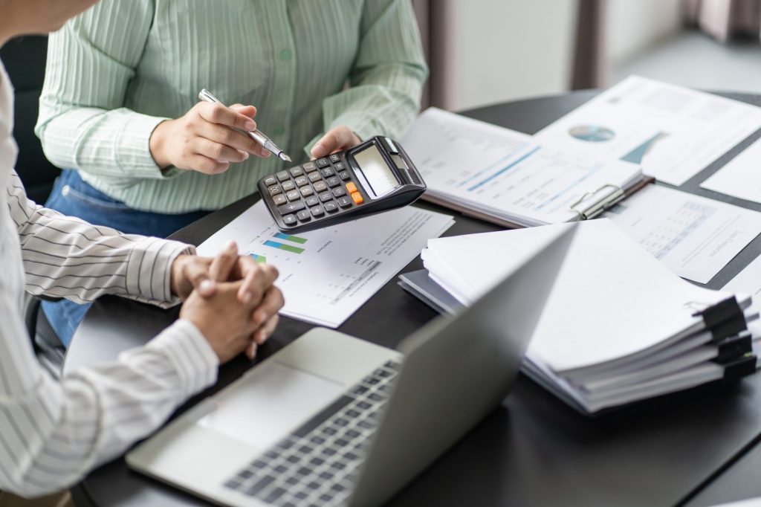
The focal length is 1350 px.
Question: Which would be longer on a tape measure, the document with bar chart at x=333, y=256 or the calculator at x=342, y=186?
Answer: Larger one: the document with bar chart.

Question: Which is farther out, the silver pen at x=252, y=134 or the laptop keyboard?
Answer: The silver pen is more distant.

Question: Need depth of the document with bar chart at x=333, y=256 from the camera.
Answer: Close to 1.50 meters.

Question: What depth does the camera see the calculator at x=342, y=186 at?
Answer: The calculator at x=342, y=186 sits about 1.53 meters away.

